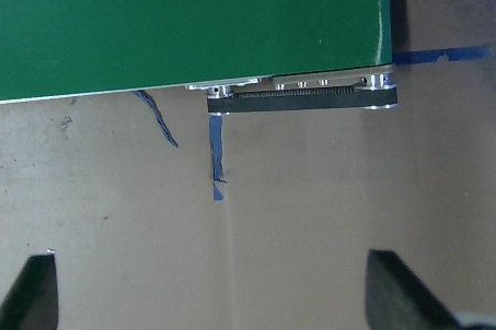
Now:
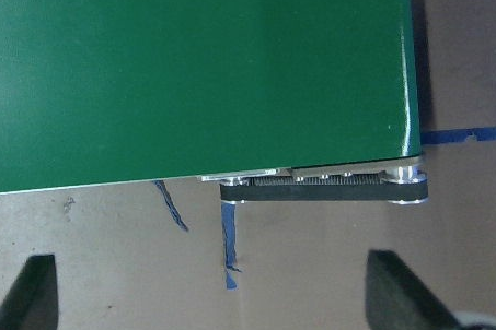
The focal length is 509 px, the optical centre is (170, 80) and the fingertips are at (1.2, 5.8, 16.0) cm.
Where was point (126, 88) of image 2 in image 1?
[115, 1]
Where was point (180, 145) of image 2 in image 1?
[168, 56]
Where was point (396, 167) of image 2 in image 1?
[369, 75]
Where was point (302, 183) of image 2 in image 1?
[283, 93]
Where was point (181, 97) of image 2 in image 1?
[168, 9]
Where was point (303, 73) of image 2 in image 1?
out of view
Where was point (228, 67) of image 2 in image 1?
out of view
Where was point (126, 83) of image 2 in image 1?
out of view
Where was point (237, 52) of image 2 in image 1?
out of view
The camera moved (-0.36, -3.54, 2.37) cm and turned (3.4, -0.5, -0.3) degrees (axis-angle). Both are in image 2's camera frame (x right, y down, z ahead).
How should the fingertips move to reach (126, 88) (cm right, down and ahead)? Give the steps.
In image 1: (115, 1)
Lens distortion: small
Without the rotation = (115, 1) rotated by (-3.4, 0.5, 0.3) degrees = (120, 31)
Disparity in y = 31 - 88 = -57 px
Pixels from centre = 31 - 80 = -49 px
Depth = (focal length * move down - pixels from centre * move ahead) / disparity = (509 * (-3.54) - (-49) * 2.37) / (-57) = (-1801.86 - (-116.13)) / (-57) = -1685.73 / (-57) = 29.6 cm
Right of the camera = (x - centre x) * depth / focal length = (126 - 170) * 29.6 / 509 = -2.6 cm
Down from the camera = (y - centre y) * depth / focal length = (88 - 80) * 29.6 / 509 = 0.5 cm
Offset = (right, down, depth) - fingertips = (-2.6, 0.5, 29.6) - (1.2, 5.8, 16.0) = (-3.8, -5.3, 13.6) cm
Between the fingers? no
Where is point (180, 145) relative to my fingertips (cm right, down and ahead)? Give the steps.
In image 1: (168, 56)
Lens distortion: small
Without the rotation = (168, 56) rotated by (-3.4, 0.5, 0.3) degrees = (172, 86)
Disparity in y = 86 - 145 = -59 px
Pixels from centre = 86 - 80 = 6 px
Depth = (focal length * move down - pixels from centre * move ahead) / disparity = (509 * (-3.54) - 6 * 2.37) / (-59) = (-1801.86 - 14.22) / (-59) = -1816.08 / (-59) = 30.8 cm
Right of the camera = (x - centre x) * depth / focal length = (180 - 170) * 30.8 / 509 = 0.6 cm
Down from the camera = (y - centre y) * depth / focal length = (145 - 80) * 30.8 / 509 = 3.9 cm
Offset = (right, down, depth) - fingertips = (0.6, 3.9, 30.8) - (1.2, 5.8, 16.0) = (-0.6, -1.9, 14.8) cm
Between the fingers? no
